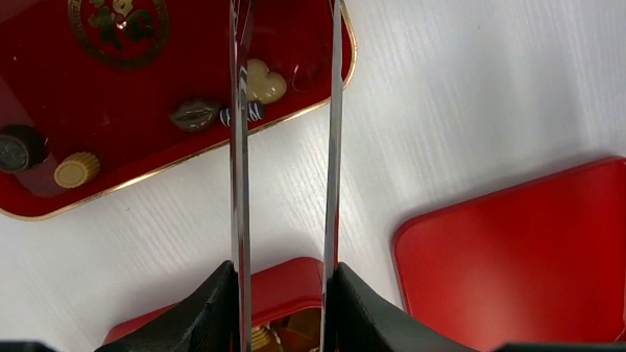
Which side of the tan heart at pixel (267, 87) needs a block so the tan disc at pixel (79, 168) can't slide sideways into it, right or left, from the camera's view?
left
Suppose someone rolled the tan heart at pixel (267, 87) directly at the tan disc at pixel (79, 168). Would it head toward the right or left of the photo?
left
